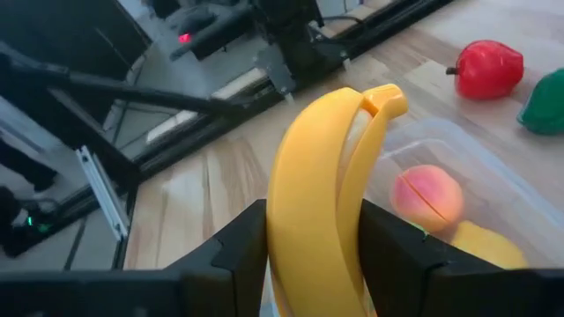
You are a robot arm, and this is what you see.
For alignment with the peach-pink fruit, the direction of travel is right.
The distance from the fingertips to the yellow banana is three centimetres.
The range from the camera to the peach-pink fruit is twenty-one centimetres.
